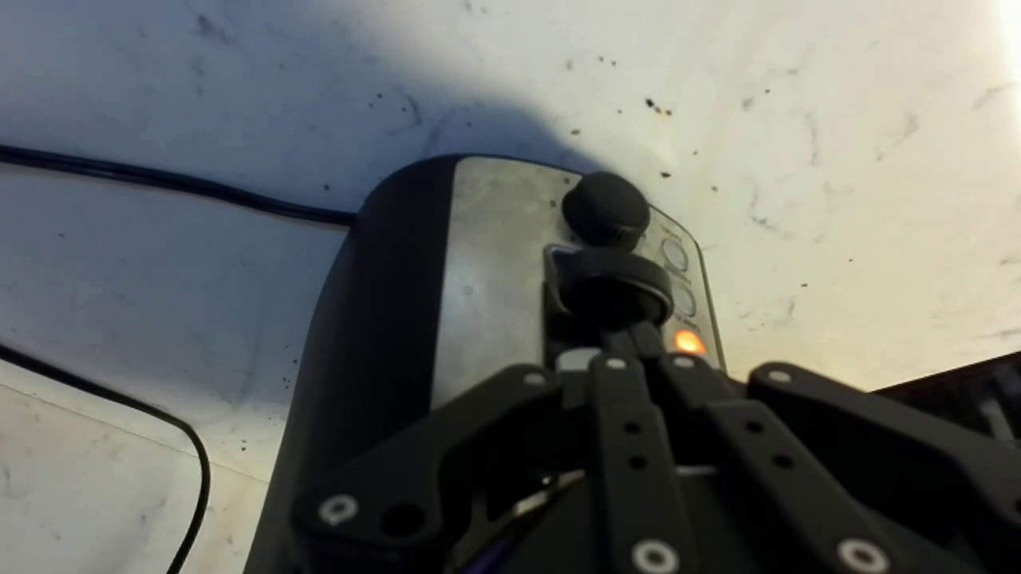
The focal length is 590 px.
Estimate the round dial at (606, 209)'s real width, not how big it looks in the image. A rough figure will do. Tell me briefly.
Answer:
Approximately 27 mm.
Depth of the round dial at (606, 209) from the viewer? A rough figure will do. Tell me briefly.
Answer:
Approximately 186 mm.
